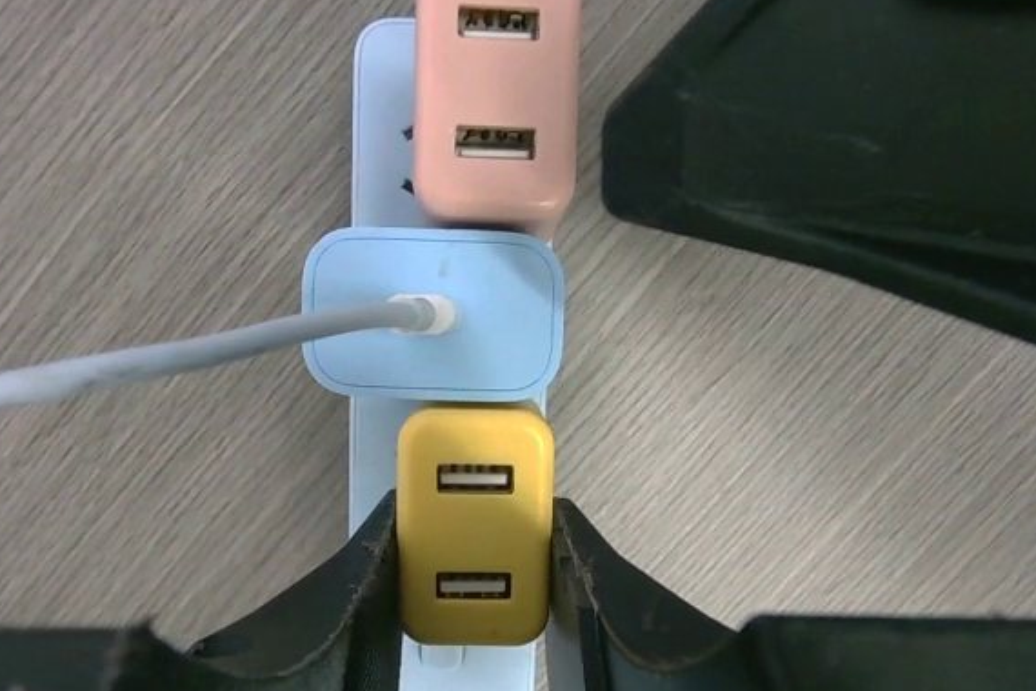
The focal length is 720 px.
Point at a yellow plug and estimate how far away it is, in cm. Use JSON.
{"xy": [473, 488], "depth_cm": 11.8}
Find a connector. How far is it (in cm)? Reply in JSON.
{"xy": [498, 44], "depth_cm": 10.7}
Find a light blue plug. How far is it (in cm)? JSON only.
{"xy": [502, 279], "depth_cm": 11.5}
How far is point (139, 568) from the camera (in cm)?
19.3
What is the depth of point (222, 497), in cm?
19.0
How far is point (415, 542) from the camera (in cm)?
11.8
